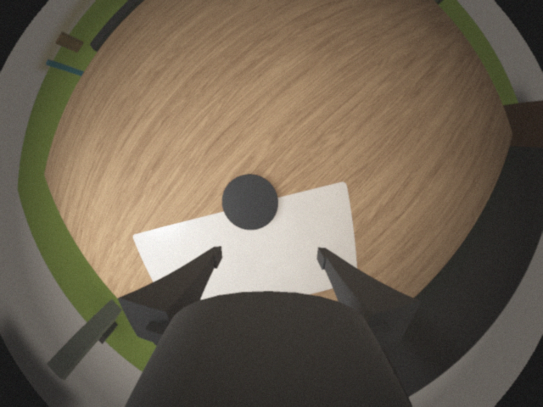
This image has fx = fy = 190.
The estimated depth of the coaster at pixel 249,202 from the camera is 11.6 inches.
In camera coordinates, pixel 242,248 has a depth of 12.5 inches.
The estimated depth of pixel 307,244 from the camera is 12.3 inches.
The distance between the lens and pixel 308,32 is 9.2 inches.
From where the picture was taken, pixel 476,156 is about 10.2 inches away.
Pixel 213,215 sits 12.1 inches from the camera.
